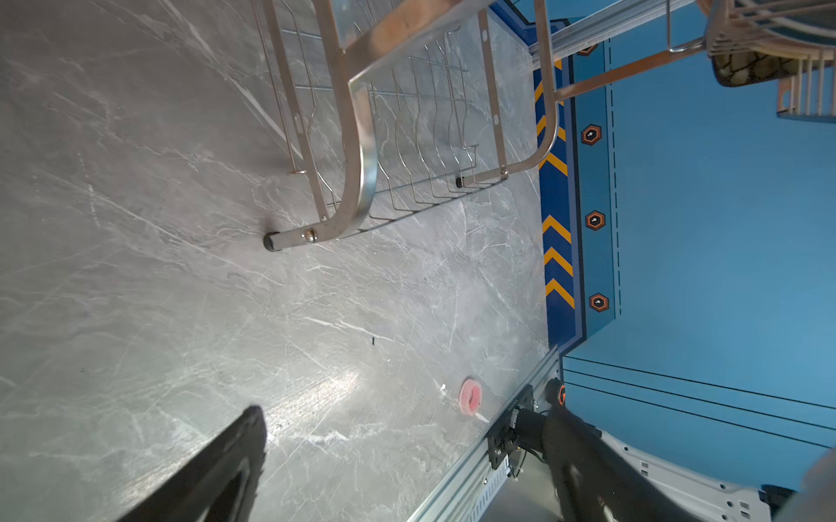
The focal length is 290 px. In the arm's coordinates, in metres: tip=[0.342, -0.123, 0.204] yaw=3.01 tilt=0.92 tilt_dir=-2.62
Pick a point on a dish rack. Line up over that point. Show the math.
Dish rack: pixel (361, 49)
Spot straight below the gripper: (224, 335)
Offset right in the picture ≈ 0.003 m
Offset up in the picture ≈ 0.132 m
Picture right, in the arm's axes = (cos(yaw), sin(yaw)) = (cos(3.01), sin(3.01)) = (-0.991, 0.131)
Picture up, in the arm's axes = (-sin(yaw), cos(yaw)) = (-0.131, -0.991)
Move = offset right × picture right + offset up × picture up = 0.003 × (-0.991, 0.131) + 0.132 × (-0.131, -0.991) = (-0.020, -0.130) m
Target = tip + move = (0.342, -0.123) + (-0.020, -0.130) = (0.322, -0.253) m
Length of the move = √((-0.020)² + (-0.130)²) = 0.132 m
Lined up before the move (within 0.02 m)? 0.132 ≥ 0.02, so no
